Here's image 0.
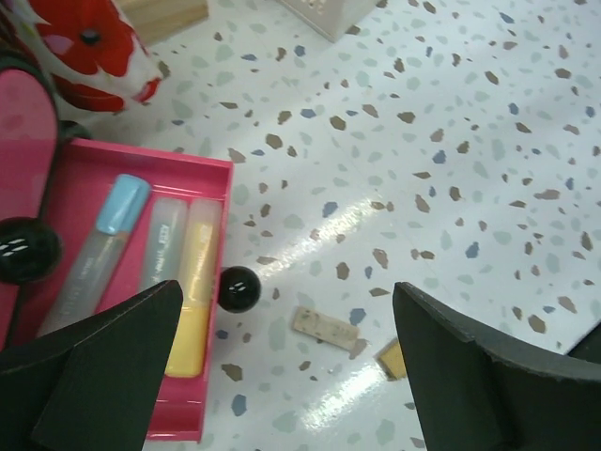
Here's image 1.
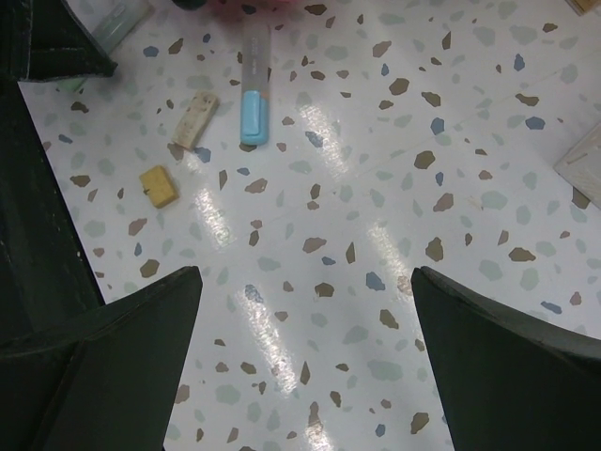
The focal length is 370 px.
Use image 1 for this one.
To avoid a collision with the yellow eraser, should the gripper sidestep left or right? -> Right
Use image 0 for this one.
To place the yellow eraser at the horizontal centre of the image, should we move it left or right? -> Left
